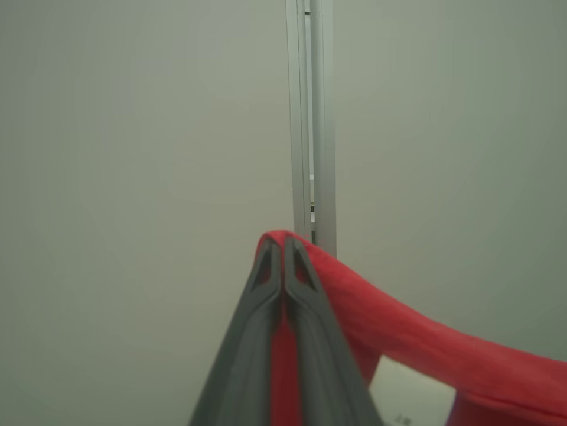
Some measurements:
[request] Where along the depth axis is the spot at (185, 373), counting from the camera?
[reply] 46.1 cm
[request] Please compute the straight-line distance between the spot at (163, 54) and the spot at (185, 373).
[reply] 49.1 cm
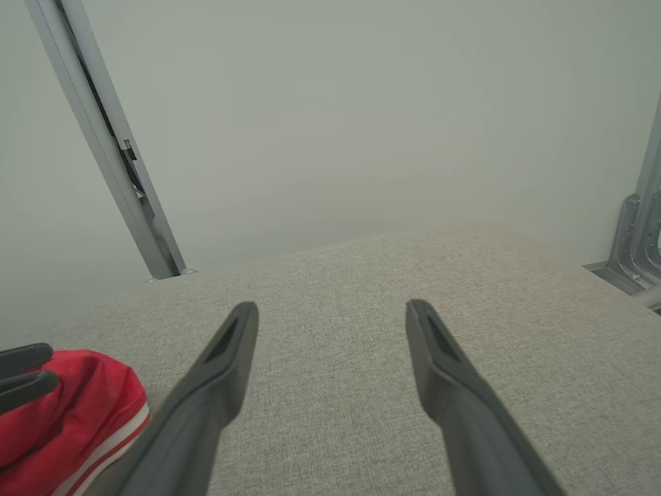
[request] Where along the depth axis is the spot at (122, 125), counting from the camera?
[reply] 63.0 cm
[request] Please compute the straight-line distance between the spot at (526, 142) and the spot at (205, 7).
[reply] 60.4 cm
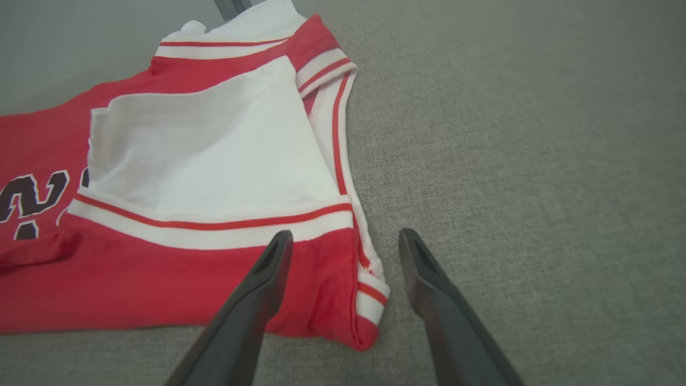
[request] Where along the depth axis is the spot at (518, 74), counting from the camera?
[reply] 15.0 cm
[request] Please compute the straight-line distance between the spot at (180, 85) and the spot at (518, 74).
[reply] 23.8 cm
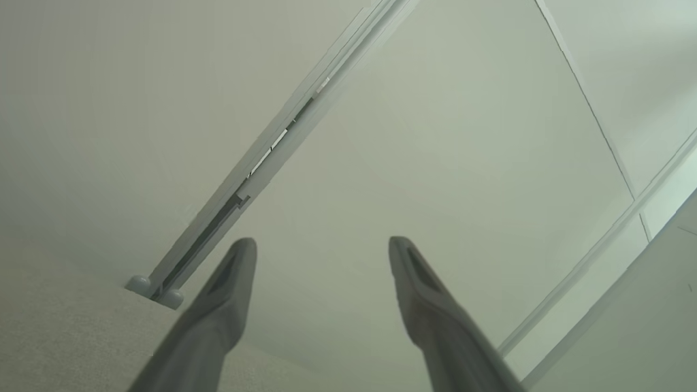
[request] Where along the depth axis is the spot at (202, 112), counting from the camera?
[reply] 60.2 cm
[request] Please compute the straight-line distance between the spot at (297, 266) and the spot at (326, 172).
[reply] 23.3 cm
